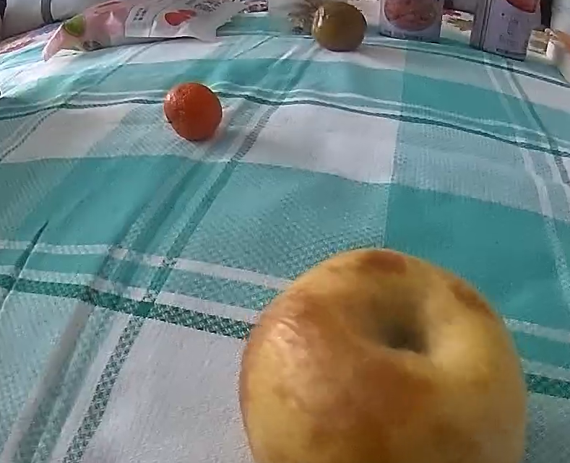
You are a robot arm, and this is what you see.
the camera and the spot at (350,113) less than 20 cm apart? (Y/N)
N
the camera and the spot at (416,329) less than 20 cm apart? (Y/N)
Y
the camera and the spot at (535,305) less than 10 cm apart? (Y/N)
N
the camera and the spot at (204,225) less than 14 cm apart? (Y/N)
N
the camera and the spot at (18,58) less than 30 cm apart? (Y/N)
N
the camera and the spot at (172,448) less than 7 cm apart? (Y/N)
N
